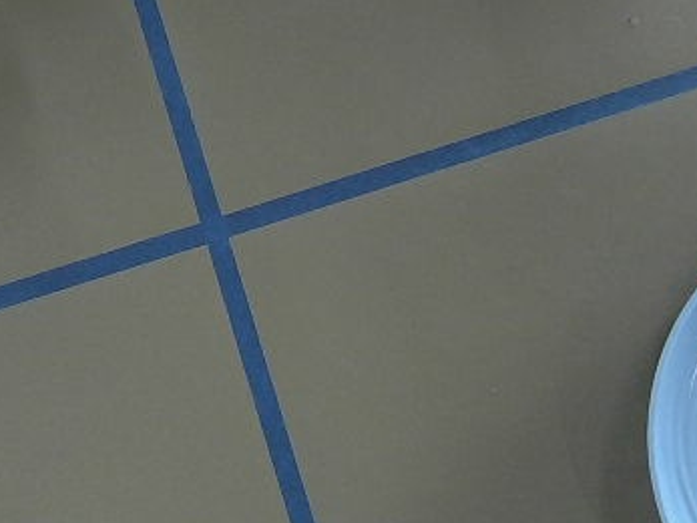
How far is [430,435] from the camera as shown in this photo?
40.0 cm

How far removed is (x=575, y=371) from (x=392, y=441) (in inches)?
3.29

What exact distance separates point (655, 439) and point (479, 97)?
0.162 metres

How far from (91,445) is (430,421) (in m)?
0.144

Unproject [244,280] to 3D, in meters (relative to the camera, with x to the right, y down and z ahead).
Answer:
(-0.045, 0.008, 0.404)

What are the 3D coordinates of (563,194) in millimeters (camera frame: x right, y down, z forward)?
(94, -29, 408)

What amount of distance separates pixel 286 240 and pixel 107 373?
0.095 meters

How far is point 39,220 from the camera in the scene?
40.6cm

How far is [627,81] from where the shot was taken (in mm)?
412

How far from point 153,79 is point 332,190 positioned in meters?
0.094

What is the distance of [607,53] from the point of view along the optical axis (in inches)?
16.24

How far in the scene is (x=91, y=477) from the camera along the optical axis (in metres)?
0.398

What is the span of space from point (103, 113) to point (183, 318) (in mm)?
98

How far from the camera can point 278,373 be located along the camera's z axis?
401 mm

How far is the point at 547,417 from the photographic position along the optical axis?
1.313ft

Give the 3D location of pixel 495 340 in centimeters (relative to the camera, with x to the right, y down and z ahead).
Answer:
(6.3, 3.4, 40.3)

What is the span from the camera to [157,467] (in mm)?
398

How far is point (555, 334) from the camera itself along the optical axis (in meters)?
0.403
